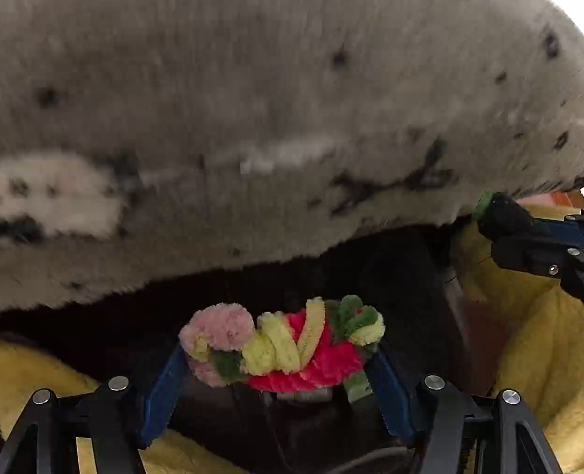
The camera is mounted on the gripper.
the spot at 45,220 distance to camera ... 3.7 inches
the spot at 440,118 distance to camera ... 4.8 inches
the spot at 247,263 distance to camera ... 7.5 inches
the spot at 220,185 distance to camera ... 4.8 inches
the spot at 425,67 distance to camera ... 3.7 inches
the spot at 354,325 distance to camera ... 3.6 inches
